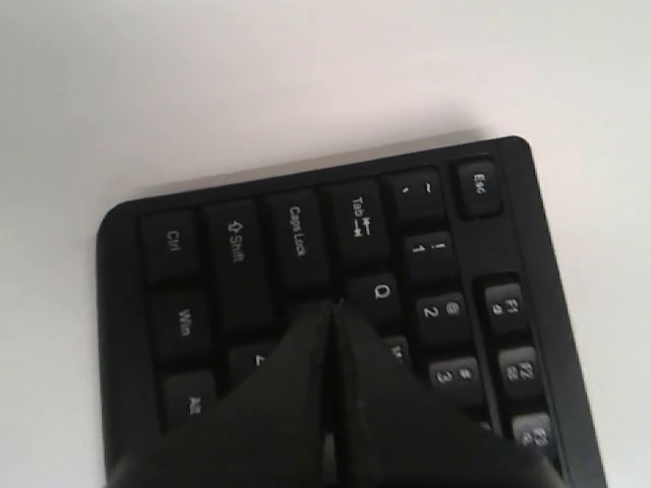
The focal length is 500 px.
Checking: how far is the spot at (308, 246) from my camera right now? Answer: It's roughly 14.6 cm from the lens.
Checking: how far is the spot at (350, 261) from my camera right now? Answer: It's roughly 14.5 cm from the lens.
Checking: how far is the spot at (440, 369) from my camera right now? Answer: It's roughly 14.1 cm from the lens.
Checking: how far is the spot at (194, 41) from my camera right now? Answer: It's roughly 17.3 cm from the lens.
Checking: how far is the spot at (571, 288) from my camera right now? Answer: It's roughly 16.5 cm from the lens.
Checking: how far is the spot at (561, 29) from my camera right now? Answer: It's roughly 17.7 cm from the lens.
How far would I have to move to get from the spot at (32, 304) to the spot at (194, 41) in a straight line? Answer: approx 10.1 cm
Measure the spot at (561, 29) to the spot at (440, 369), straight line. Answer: My estimate is 12.5 cm.
